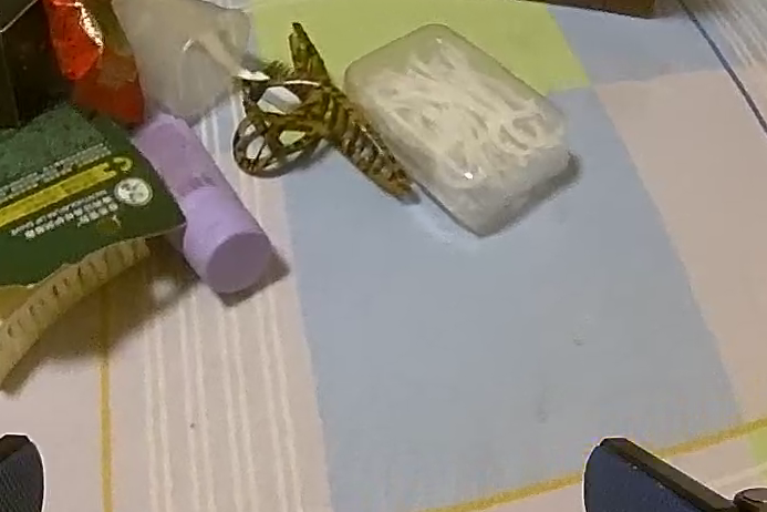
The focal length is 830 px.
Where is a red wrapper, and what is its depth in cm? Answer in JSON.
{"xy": [92, 51], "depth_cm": 32.9}
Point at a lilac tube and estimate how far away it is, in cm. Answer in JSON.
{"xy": [220, 242], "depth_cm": 29.1}
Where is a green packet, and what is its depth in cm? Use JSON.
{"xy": [12, 206], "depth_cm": 28.9}
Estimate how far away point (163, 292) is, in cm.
31.2
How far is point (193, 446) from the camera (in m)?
0.28
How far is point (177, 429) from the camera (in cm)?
28.0
